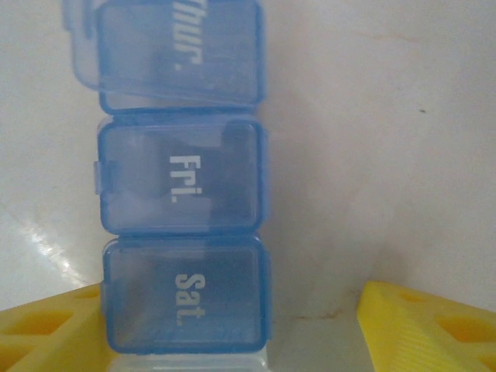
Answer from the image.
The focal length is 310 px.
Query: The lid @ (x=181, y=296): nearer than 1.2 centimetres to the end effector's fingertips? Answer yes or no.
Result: no
